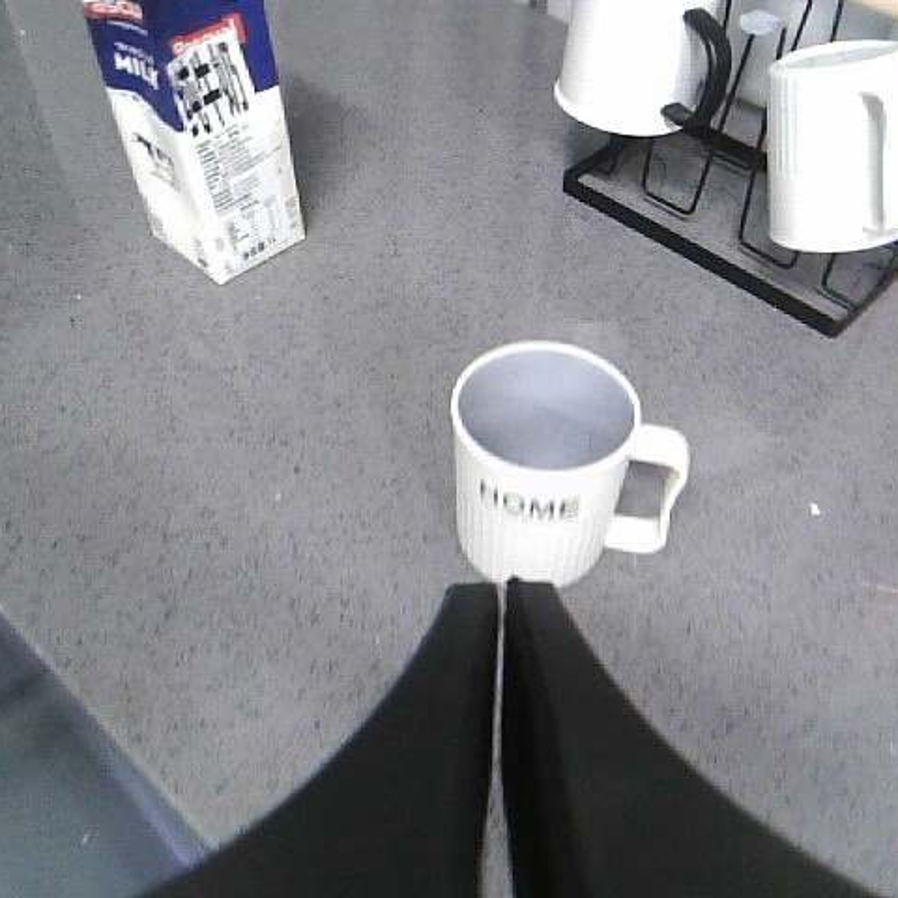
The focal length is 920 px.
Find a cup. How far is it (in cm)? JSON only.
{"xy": [550, 431], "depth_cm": 43.1}
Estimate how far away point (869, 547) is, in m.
0.479
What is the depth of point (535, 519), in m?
0.393
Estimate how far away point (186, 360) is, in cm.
53.8
